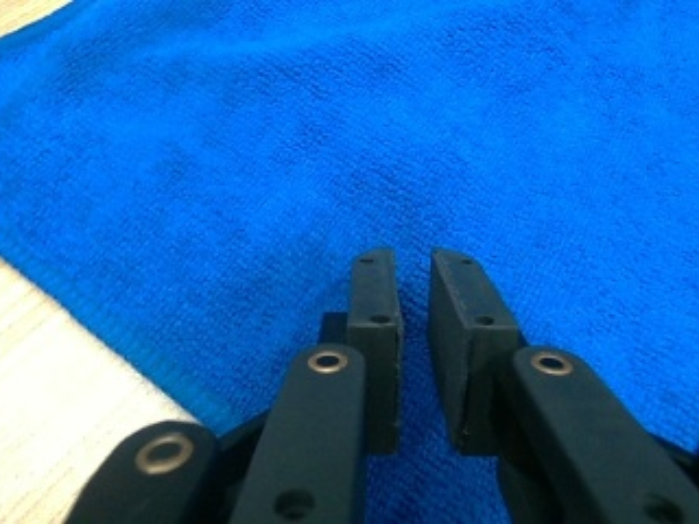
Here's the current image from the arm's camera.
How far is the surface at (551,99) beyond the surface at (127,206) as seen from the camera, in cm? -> Roughly 2.3 cm farther from the camera.
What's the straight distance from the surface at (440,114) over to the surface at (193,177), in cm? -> Estimated: 8.1 cm.
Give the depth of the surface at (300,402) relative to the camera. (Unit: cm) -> Depth: 6.0 cm.
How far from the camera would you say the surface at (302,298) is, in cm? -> Its depth is about 12.0 cm.
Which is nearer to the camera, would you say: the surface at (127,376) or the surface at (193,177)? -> the surface at (127,376)
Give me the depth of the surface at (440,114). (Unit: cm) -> Roughly 15.5 cm.
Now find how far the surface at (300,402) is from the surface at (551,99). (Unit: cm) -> roughly 14.6 cm
